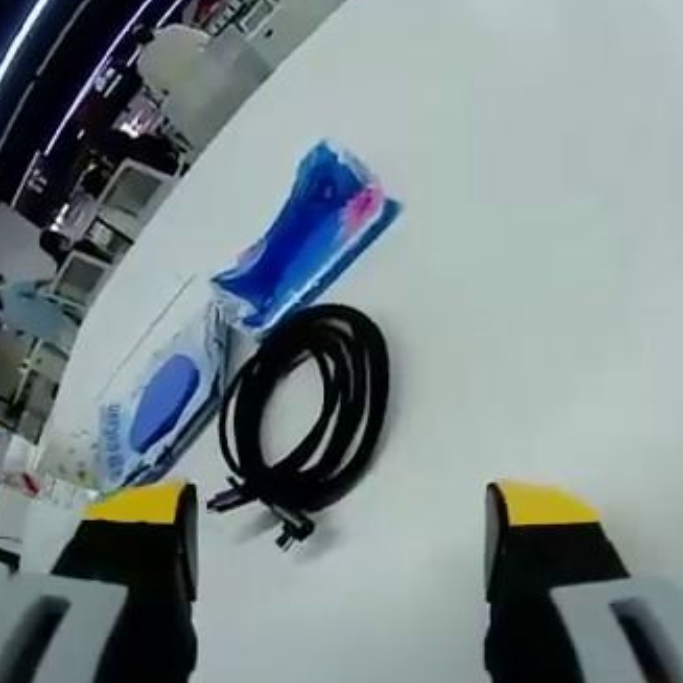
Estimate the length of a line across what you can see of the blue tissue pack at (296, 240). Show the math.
Real span ≈ 13.3 cm
Edges: (229, 307), (367, 170)
Span in the image = √((367 − 229)² + (307 − 170)²) = 194 px
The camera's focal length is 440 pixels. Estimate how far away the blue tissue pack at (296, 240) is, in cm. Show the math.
Depth = focal length × real span ÷ span in the image = 440 × 13.3 ÷ 194 = 30.2 cm
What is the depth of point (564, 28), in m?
0.22
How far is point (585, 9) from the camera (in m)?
0.21
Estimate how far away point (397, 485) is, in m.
0.16
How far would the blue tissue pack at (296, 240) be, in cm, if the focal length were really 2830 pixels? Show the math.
Depth = focal length × real span ÷ span in the image = 2830 × 13.3 ÷ 194 = 194.0 cm
